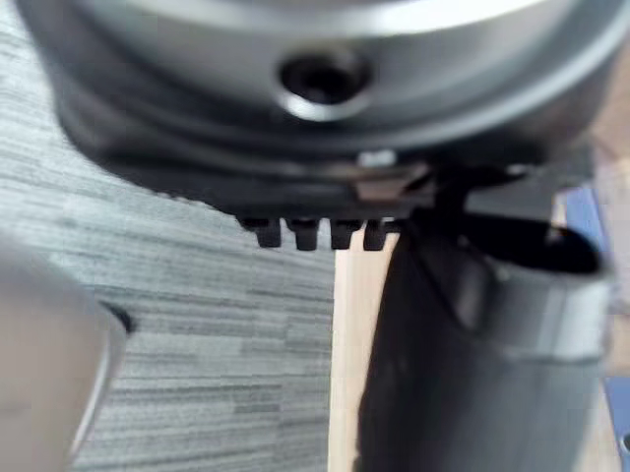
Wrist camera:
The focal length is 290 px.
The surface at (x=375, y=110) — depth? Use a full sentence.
Relative to the camera, the surface at (x=375, y=110) sits at a depth of 45 mm.

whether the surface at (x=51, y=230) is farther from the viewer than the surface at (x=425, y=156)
Yes.

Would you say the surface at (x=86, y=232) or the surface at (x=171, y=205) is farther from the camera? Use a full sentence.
Comparing how far the surface at (x=86, y=232) and the surface at (x=171, y=205) are from the camera, the farther is the surface at (x=171, y=205).

